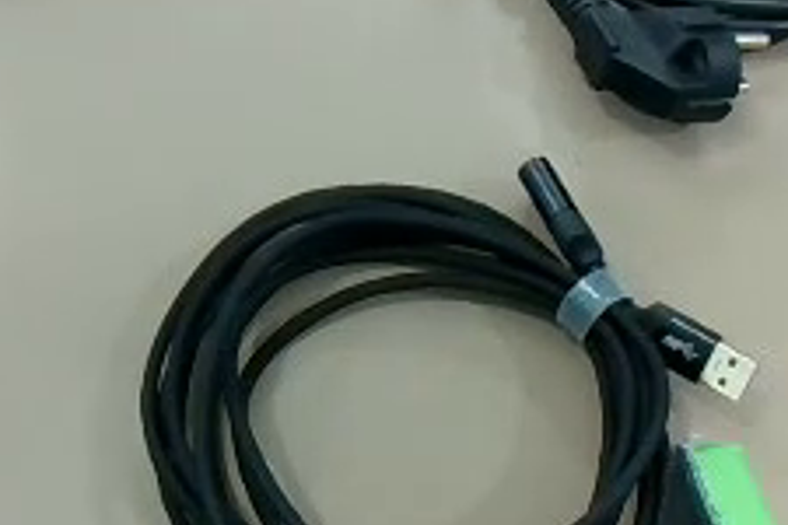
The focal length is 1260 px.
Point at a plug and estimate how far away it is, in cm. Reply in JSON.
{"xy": [670, 64], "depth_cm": 35.7}
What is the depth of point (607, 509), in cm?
29.3
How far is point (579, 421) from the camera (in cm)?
33.2
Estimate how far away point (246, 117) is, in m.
0.38
